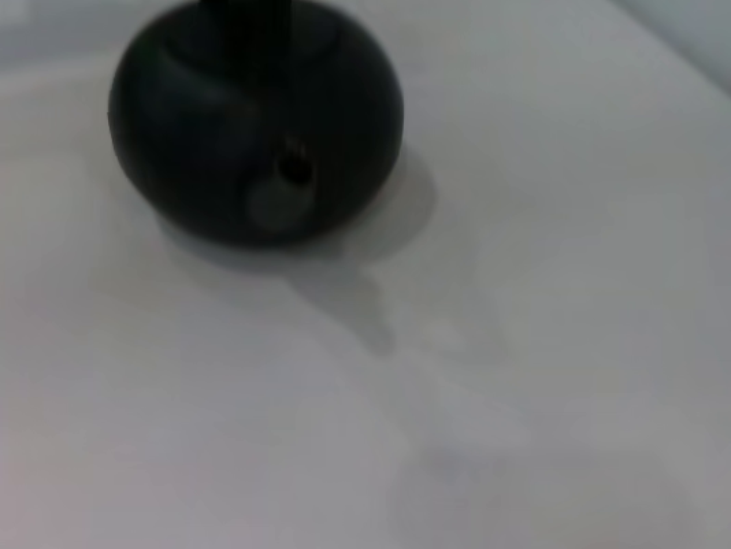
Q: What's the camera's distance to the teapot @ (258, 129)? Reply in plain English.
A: Maybe 31.9 cm.
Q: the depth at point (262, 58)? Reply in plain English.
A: Looks like 32.2 cm.
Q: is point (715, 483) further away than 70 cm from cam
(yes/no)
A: No.
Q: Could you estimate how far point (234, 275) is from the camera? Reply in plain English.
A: 36.8 cm or so.
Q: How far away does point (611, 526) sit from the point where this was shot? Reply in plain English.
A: 28.1 cm or so.
